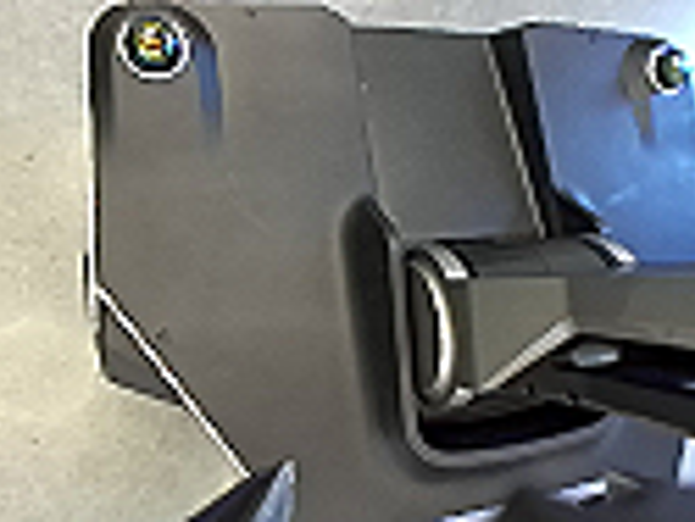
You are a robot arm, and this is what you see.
range to pixel (x=519, y=180):
53.0 cm.
pixel (x=297, y=402) distance from viewpoint:
39.4 cm.
range pixel (x=692, y=213) to pixel (x=575, y=380):
38.9 cm.
distance camera to pixel (x=608, y=430):
47.1 cm.
true distance pixel (x=608, y=430) to pixel (x=519, y=180):
26.2 cm.
pixel (x=692, y=213) or pixel (x=575, y=380) farther away:
Pixel (x=692, y=213).
camera proximity pixel (x=2, y=485) vs pixel (x=186, y=86):
Pixel (x=186, y=86).
